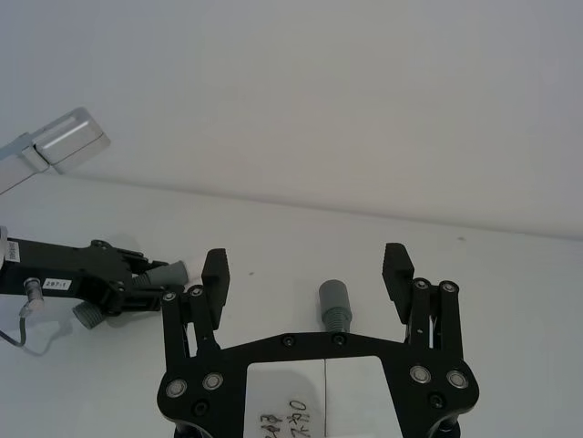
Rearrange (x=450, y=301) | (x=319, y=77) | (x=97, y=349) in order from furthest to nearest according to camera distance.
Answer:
(x=319, y=77) > (x=97, y=349) > (x=450, y=301)

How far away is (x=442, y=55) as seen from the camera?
1.150 feet

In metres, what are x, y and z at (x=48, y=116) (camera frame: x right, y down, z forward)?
(-0.329, -0.138, 0.477)

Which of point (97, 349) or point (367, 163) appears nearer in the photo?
point (97, 349)

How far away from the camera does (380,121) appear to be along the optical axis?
0.40 meters

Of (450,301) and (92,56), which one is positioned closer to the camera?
(450,301)

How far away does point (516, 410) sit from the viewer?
26.8 centimetres

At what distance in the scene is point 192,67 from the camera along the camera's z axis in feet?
1.33

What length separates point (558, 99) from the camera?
356mm

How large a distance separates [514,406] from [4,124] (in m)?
0.68

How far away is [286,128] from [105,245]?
23.4cm

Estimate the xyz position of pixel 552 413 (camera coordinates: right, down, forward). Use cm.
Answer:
(19.5, 14.6, 26.7)

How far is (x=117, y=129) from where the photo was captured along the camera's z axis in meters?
0.47

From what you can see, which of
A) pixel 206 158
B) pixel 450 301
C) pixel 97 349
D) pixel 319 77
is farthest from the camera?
pixel 206 158

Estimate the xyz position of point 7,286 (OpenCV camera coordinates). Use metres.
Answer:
(-0.189, 0.045, 0.235)

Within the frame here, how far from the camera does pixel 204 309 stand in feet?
0.47

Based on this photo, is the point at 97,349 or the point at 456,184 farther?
the point at 456,184

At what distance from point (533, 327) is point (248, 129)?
367 millimetres

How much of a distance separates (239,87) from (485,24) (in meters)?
0.26

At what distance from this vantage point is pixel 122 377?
276 millimetres

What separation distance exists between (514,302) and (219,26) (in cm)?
41.7

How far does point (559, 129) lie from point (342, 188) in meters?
0.24

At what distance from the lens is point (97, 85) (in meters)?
0.44
